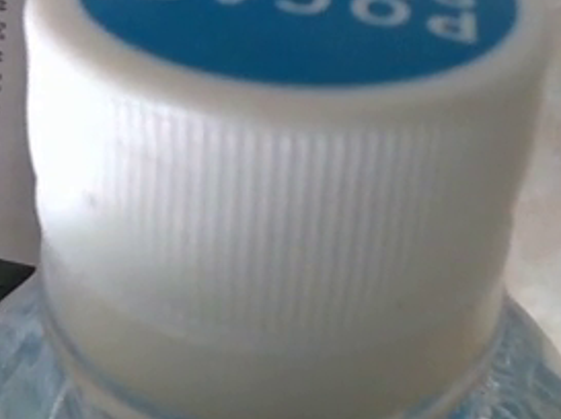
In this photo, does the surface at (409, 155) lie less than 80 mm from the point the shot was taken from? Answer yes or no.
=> Yes.
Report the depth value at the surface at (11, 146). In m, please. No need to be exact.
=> 0.85 m.
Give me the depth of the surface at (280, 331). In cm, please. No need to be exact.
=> 7 cm.
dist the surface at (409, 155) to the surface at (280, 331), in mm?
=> 17 mm.
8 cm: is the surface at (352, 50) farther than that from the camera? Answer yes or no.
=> No.
